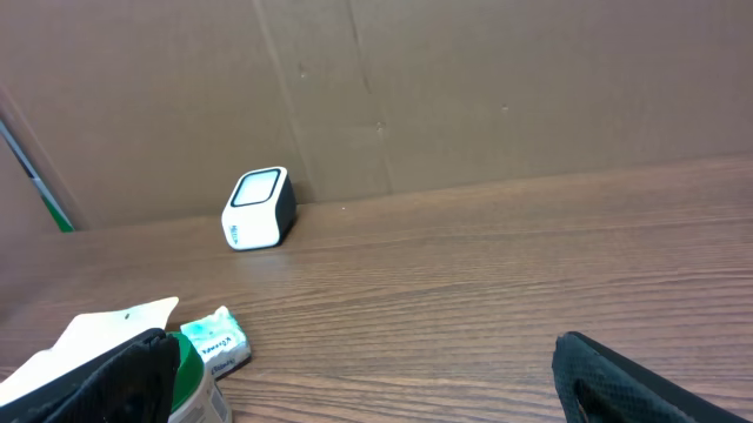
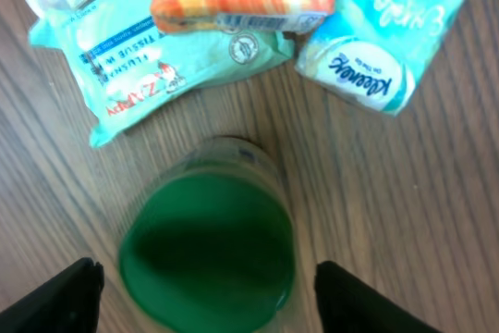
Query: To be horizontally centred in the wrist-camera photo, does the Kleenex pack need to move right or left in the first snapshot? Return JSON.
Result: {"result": "right"}
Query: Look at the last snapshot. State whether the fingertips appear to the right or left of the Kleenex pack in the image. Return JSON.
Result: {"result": "left"}
